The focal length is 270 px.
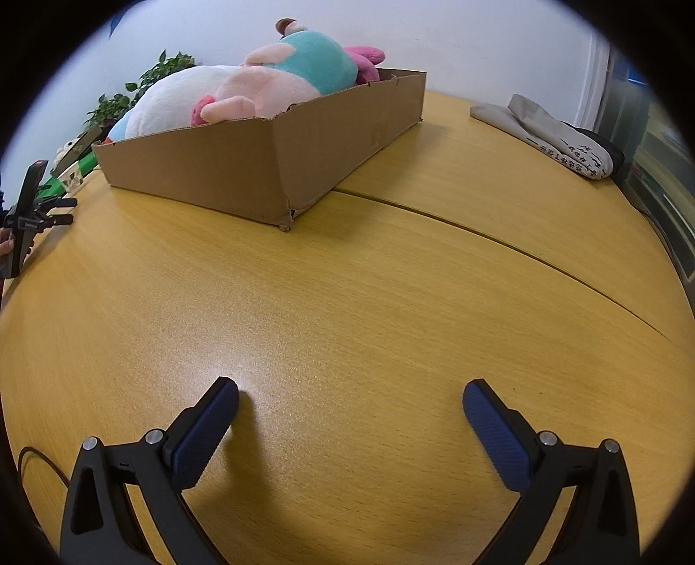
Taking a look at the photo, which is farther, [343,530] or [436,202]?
[436,202]

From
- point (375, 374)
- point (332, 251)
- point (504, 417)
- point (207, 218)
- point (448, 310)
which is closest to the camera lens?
point (504, 417)

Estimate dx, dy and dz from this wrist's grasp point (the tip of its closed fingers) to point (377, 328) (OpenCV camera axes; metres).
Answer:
(0.013, -0.022, 0.005)

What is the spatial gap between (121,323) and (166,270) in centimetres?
5.2

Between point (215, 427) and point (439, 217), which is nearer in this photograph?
point (215, 427)

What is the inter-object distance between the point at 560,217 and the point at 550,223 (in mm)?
33

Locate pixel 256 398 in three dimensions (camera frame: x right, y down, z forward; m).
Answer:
(-0.042, 0.045, 0.114)

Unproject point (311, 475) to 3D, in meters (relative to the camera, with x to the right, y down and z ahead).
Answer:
(-0.015, 0.072, 0.093)

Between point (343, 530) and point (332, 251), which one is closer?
point (343, 530)

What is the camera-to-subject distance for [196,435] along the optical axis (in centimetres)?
7.0

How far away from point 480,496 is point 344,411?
0.245ft

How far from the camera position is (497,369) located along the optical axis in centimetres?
11.8

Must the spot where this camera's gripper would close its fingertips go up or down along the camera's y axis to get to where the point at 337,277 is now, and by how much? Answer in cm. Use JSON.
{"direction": "up", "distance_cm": 4.9}

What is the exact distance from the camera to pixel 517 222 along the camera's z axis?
194 mm

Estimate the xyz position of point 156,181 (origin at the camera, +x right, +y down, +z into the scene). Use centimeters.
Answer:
(-20.4, -12.6, 21.0)

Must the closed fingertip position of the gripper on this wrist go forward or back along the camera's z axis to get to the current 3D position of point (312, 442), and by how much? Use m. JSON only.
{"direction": "back", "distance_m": 0.028}

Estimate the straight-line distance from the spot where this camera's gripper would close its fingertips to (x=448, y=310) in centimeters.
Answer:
6.3

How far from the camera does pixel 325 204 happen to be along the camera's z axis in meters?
0.20

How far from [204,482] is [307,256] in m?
0.14

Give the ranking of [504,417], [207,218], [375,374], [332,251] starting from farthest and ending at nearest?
[207,218] → [332,251] → [375,374] → [504,417]

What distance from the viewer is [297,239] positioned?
17.5cm

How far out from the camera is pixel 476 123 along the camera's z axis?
15.68 inches

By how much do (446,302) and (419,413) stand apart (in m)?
0.06

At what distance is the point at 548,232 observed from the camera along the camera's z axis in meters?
0.19

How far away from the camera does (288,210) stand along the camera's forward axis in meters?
0.17

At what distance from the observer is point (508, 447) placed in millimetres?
67

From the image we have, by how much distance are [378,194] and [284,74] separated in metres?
0.13
